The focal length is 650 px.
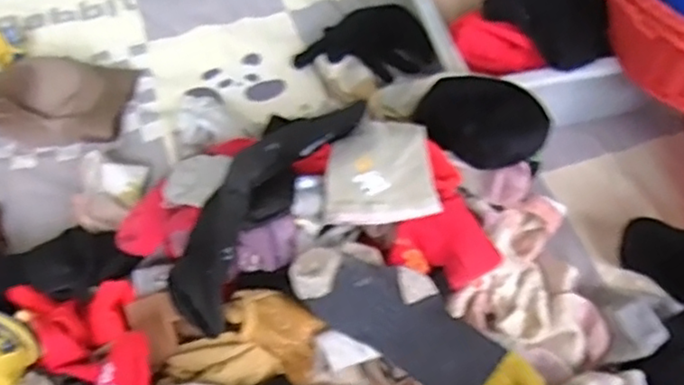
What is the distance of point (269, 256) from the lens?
1.737 ft

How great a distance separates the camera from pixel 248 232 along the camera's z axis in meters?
0.524

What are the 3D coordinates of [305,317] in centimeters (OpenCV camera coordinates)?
(-2.8, 9.7, 50.2)

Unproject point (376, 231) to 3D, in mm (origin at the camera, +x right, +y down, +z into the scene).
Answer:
(30, 34, 561)

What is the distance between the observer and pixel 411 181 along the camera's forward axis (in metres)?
0.537

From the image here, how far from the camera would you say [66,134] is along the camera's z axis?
69.5 cm

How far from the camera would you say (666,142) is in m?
0.685

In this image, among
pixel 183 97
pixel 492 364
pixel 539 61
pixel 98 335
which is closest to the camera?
pixel 492 364

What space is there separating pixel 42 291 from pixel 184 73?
1.108 ft

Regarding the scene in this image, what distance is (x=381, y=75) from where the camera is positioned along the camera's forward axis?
2.455ft

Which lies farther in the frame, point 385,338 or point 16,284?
point 16,284

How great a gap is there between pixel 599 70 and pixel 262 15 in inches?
16.66

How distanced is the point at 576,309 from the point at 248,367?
27.2 centimetres

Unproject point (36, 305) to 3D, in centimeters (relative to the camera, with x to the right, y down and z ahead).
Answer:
(-26.0, 9.6, 55.1)

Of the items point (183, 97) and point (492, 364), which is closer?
point (492, 364)

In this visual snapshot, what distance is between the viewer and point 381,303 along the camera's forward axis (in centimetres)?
48.8

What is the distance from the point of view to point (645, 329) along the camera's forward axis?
51.4cm

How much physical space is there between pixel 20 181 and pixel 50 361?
0.848ft

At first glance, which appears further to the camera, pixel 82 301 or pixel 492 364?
pixel 82 301

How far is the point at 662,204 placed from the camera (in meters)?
0.642

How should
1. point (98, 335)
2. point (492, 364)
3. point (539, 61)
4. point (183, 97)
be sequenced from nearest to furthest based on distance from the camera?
point (492, 364) < point (98, 335) < point (539, 61) < point (183, 97)

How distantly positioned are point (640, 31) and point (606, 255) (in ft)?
0.677

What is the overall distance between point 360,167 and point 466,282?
0.432 ft
